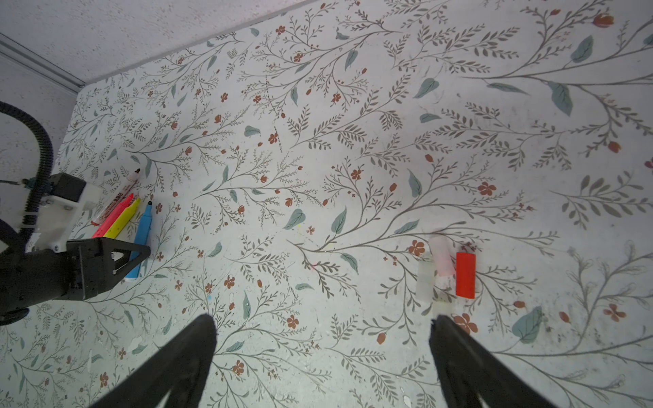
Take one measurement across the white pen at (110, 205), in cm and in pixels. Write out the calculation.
Actual size ~ 12.6 cm
Opposite edges: (95, 225), (139, 170)
Size in pixels = sqrt((139 - 95)**2 + (225 - 170)**2) = 70 px
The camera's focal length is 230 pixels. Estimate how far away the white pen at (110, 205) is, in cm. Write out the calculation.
Distance = focal length * actual size / size in pixels = 230 * 12.6 / 70 = 41.4 cm
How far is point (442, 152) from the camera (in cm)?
25.8
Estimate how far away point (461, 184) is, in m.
0.244
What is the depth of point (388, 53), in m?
0.312
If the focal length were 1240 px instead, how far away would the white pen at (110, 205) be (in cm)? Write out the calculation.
Distance = focal length * actual size / size in pixels = 1240 * 12.6 / 70 = 223.2 cm
